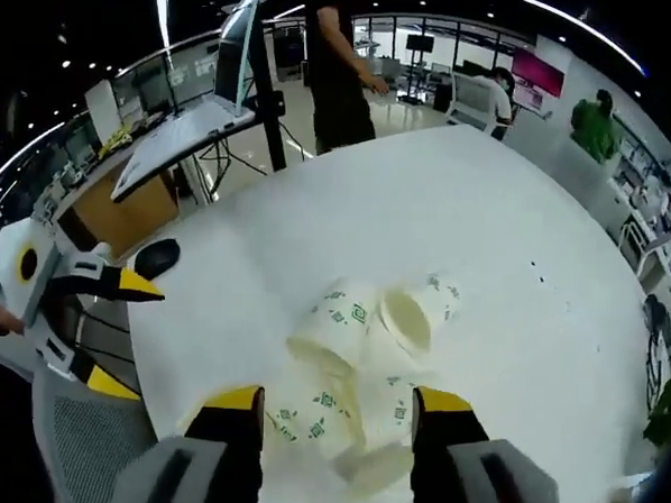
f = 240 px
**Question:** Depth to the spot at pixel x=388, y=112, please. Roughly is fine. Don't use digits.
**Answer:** two hundred eighty-one centimetres

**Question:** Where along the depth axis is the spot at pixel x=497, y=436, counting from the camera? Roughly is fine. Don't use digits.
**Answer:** sixteen centimetres

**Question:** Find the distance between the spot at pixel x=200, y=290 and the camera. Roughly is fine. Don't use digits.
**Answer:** twenty-nine centimetres

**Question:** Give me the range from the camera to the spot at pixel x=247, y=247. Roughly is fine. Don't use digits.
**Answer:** thirty-four centimetres

